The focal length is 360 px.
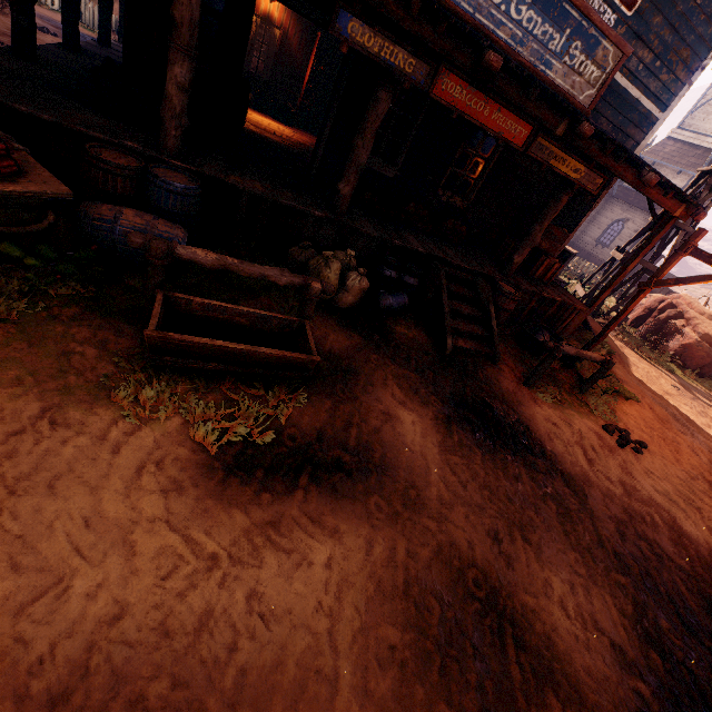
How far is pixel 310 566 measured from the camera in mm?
2510

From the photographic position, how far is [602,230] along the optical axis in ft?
93.1

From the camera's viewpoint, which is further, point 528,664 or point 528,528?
point 528,528

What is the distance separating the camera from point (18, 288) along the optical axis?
3.20 metres

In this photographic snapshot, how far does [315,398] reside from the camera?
384 cm

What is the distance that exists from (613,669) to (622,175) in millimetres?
7295

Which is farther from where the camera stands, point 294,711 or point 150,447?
point 150,447

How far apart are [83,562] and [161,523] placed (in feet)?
1.36

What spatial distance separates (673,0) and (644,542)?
9.49 meters

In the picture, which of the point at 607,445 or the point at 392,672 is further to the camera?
the point at 607,445

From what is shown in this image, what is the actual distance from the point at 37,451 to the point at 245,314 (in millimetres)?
1961

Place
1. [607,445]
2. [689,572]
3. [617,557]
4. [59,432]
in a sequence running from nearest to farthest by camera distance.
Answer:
[59,432]
[617,557]
[689,572]
[607,445]

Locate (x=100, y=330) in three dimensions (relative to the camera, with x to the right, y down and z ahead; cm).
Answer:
(-240, -24, 335)

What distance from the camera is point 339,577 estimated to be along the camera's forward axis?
2.54 meters

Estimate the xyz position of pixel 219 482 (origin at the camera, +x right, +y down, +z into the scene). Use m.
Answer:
(-1.04, 0.96, 2.72)

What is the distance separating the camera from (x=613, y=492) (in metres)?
4.86

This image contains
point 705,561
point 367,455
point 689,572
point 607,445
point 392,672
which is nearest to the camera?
point 392,672

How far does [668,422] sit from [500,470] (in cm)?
651

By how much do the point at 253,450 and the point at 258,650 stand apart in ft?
4.50

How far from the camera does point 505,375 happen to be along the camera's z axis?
248 inches

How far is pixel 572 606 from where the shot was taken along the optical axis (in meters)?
3.15

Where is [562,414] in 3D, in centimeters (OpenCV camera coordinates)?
(352, 100, 607)

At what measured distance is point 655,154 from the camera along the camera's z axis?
25672mm
